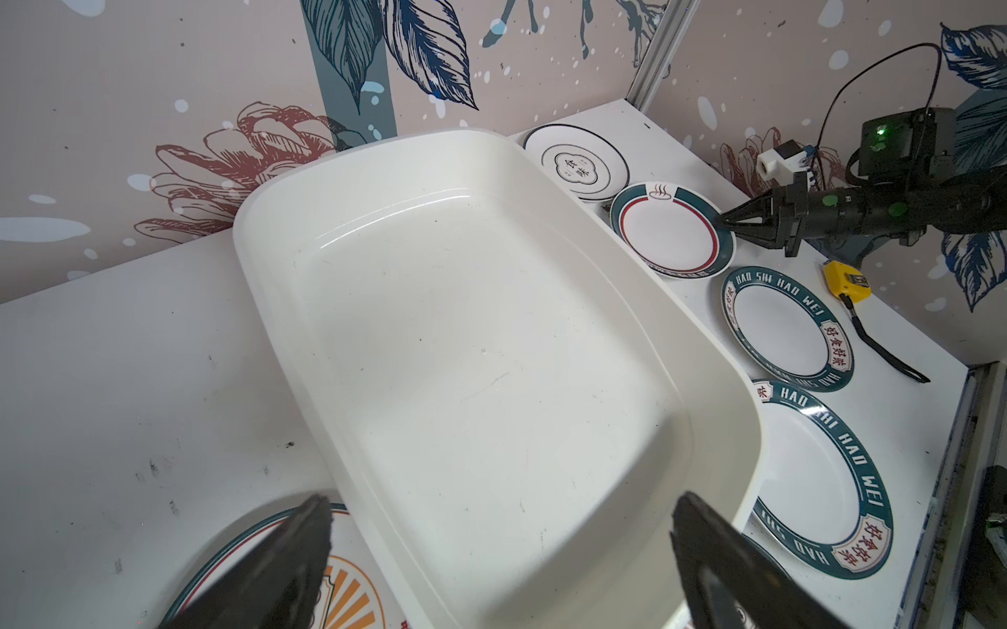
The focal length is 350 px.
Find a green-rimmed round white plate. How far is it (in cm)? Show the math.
Position in the image: (823, 507)
Edges: (822, 403), (824, 572)
Apparent span = √((824 − 822)² + (572 − 403)²) = 169 px
Real span ≈ 17.1 cm
Distance = focal length × real span / apparent span = 350 × 17.1 / 169 = 35.4 cm
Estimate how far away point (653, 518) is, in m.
0.317
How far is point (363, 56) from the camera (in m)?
0.402
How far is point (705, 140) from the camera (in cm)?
72.6
